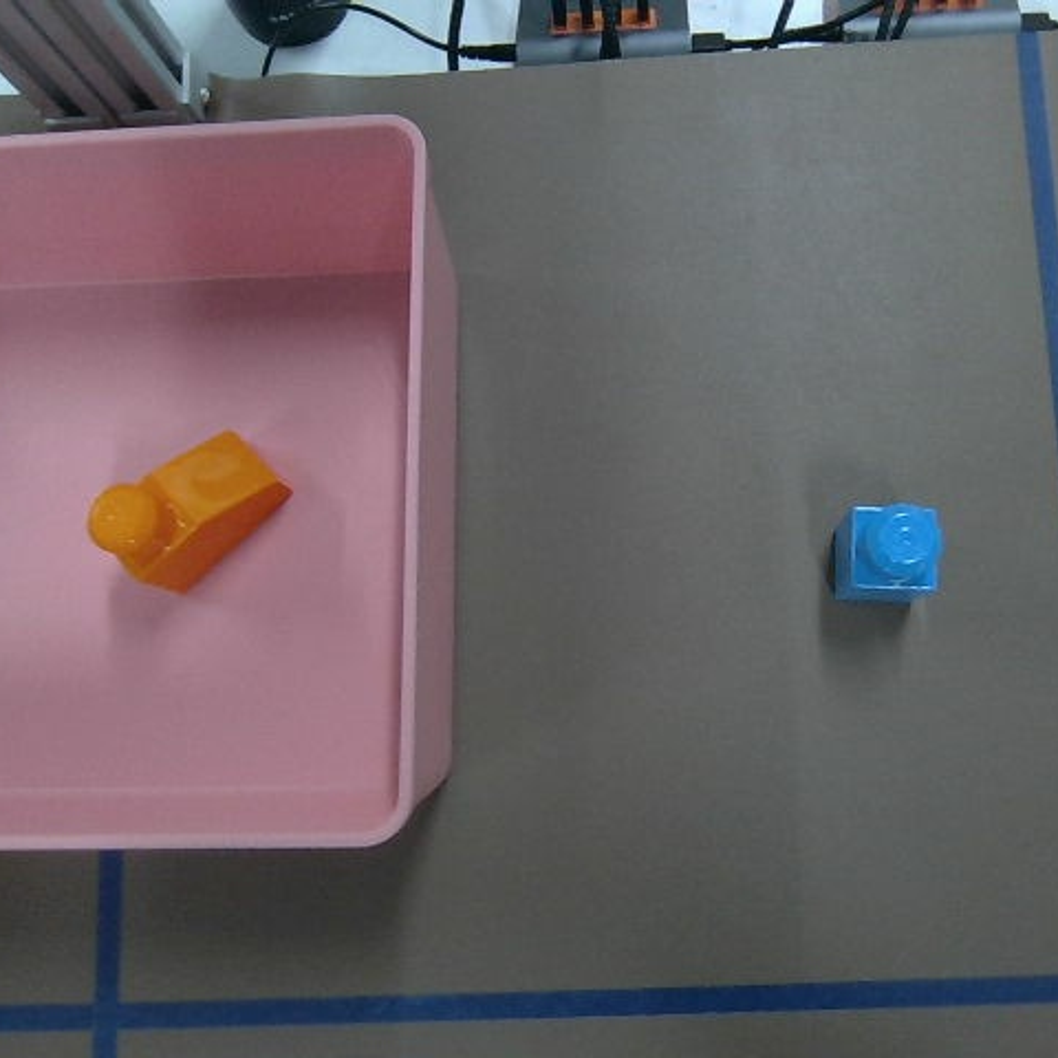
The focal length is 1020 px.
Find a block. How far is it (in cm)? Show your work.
Location: (173, 523)
Edges: (122, 562), (248, 445)
Size in the image = sqrt((248 - 122)^2 + (562 - 445)^2) = 172 px
True size: about 6.7 cm
Depth = focal length * true size / size in the image = 1020 * 6.7 / 172 = 39.7 cm
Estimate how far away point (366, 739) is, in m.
0.406
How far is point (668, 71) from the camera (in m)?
0.459
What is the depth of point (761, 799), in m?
0.398
